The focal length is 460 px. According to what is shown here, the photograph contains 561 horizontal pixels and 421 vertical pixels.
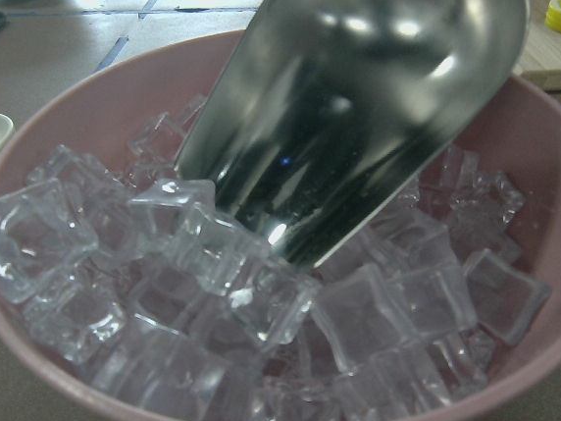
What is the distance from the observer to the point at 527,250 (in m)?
0.17

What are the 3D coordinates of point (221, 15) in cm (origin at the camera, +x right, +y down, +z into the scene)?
(-6.6, -21.6, 51.0)

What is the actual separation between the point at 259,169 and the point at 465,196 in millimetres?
87

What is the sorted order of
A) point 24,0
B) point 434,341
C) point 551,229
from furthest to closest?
point 24,0 > point 551,229 > point 434,341

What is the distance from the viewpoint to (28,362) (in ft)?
0.35

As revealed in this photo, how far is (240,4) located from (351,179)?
0.43m

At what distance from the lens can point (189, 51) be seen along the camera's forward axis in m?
0.23

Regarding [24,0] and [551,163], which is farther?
[24,0]

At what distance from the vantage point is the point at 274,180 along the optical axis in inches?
6.99

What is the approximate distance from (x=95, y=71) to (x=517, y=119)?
0.36m

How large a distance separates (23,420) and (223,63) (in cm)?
18.7

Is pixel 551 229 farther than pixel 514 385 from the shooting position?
Yes

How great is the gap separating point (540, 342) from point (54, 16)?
58.8 cm

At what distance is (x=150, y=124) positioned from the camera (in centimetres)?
23.3

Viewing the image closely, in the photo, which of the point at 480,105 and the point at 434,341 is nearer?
the point at 434,341

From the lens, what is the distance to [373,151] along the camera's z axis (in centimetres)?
17.2

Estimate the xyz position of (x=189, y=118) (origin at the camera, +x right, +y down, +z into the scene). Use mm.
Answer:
(-46, -47, 235)

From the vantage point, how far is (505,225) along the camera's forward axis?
0.594 ft

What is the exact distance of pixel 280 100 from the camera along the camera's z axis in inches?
7.23

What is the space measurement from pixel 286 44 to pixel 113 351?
5.28 inches

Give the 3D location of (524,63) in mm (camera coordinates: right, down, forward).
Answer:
(192, -116, 363)

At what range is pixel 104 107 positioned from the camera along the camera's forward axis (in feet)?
0.73

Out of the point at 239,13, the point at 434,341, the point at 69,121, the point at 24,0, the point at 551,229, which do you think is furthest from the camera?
the point at 24,0
